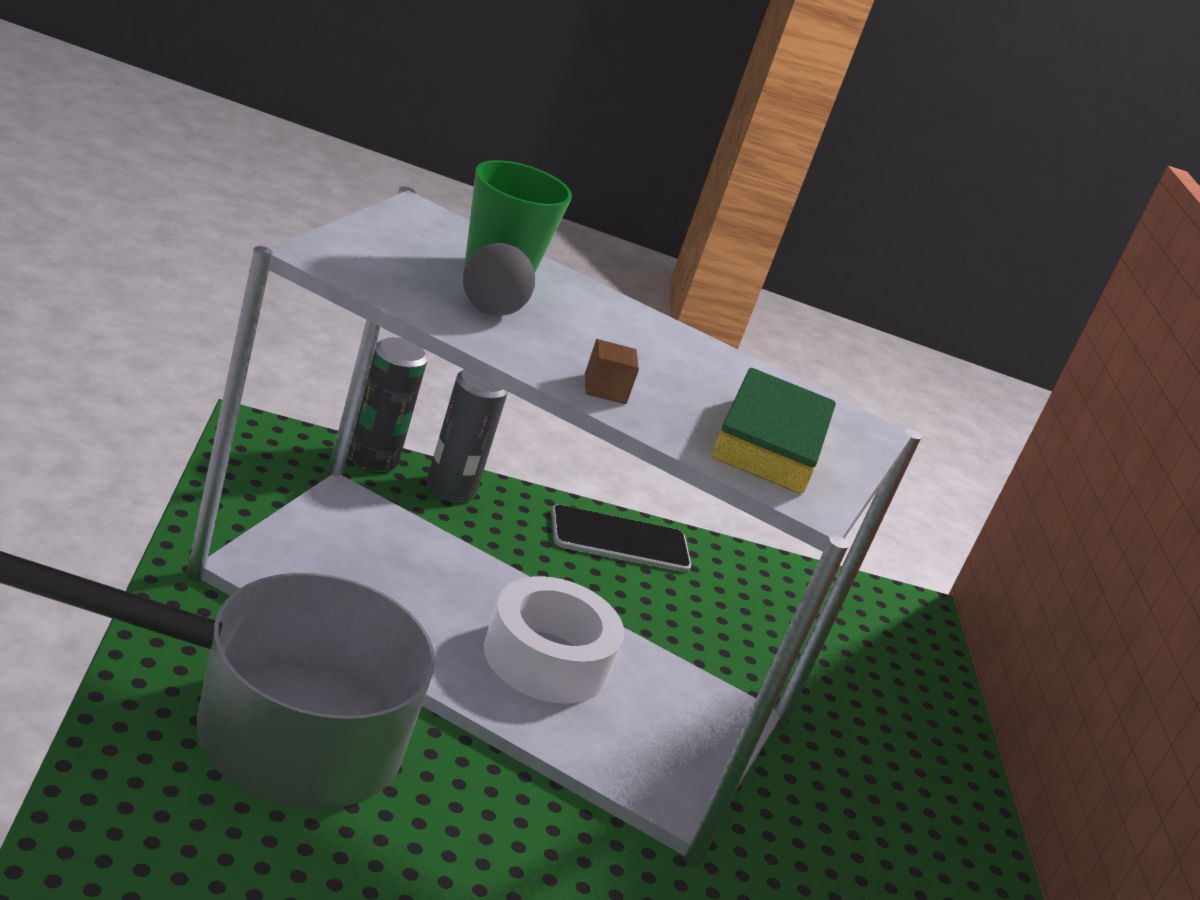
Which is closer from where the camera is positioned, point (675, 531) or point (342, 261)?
point (342, 261)

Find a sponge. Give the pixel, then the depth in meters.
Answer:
(774,430), 1.145 meters

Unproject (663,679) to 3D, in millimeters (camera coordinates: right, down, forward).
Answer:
(58, 209, 1420)

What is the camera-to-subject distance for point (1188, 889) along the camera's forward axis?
3.723ft

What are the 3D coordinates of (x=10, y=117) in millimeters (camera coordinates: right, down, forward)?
(-1447, -816, 3836)

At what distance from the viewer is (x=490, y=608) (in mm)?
1433

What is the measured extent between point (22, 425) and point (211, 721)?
178.0cm

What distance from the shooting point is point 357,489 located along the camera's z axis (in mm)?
1532

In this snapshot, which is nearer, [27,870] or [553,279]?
[27,870]

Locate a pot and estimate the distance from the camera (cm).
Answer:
[294,664], 130.3 cm

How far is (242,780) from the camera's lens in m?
1.17

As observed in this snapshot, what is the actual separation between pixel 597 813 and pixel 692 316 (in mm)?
2679

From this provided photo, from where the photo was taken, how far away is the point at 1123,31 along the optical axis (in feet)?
12.73

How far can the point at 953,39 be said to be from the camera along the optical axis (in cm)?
395.7

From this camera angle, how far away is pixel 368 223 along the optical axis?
1312 mm

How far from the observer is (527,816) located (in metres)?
1.24

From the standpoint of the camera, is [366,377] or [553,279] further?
[366,377]

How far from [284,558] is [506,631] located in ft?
0.73

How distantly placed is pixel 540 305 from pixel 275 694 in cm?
38.2
